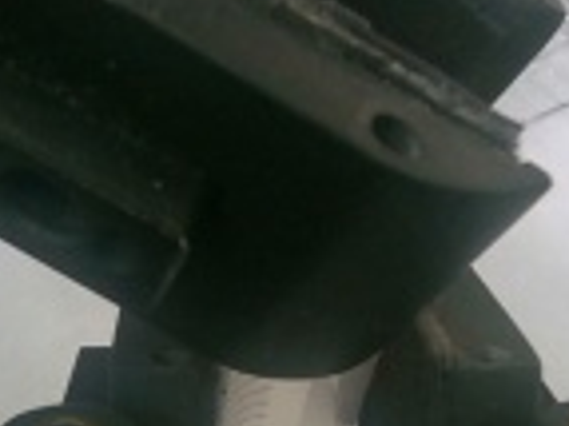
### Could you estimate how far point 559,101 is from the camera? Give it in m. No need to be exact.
0.27 m

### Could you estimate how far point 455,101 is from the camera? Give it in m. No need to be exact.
0.08 m

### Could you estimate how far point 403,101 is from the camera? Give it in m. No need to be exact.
0.07 m

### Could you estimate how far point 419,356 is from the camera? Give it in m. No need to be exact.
0.08 m

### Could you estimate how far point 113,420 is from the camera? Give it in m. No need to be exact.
0.07 m

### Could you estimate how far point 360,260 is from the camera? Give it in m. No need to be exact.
0.07 m

